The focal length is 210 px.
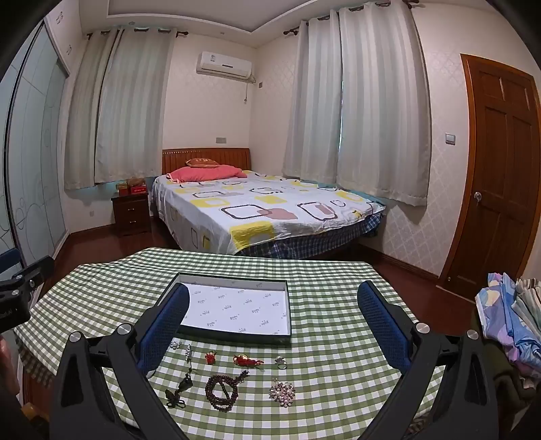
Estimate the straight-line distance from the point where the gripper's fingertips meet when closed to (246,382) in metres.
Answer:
0.305

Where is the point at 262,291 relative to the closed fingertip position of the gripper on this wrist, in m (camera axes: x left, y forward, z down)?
(0.033, 0.447, 0.149)

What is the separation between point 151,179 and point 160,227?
0.625 m

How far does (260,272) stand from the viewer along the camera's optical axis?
0.701 m

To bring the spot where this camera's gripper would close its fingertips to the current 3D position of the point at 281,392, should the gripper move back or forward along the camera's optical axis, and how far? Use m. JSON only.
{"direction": "forward", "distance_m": 0.150}

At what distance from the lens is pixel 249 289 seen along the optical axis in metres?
0.580

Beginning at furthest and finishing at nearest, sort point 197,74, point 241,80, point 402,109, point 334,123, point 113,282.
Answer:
1. point 241,80
2. point 197,74
3. point 334,123
4. point 402,109
5. point 113,282

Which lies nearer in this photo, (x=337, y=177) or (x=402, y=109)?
(x=402, y=109)

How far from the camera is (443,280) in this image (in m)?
1.293

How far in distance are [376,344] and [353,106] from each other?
6.336 ft

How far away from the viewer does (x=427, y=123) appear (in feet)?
3.823

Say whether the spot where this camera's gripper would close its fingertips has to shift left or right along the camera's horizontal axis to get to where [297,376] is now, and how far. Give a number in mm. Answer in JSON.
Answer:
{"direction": "right", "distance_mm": 45}

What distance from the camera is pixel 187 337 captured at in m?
0.387

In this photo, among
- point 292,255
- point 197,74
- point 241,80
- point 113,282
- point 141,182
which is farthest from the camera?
point 241,80

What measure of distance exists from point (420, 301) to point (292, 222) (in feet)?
3.850

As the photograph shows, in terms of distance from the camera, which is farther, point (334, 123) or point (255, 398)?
point (334, 123)

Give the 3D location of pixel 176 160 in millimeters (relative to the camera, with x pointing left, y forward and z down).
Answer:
(1280, 2431, -868)

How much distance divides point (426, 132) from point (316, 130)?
1.147m

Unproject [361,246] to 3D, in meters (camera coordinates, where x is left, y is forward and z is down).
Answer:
(-0.871, 1.914, 0.199)

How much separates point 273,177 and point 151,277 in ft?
7.329

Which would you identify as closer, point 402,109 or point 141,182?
point 402,109

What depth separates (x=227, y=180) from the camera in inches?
88.15

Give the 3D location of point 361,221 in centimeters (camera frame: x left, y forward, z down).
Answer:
(-66.5, 147.1, -3.9)

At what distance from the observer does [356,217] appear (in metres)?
1.423

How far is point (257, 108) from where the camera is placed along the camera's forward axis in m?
2.834

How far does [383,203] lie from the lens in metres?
1.673

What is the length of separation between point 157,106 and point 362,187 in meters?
2.527
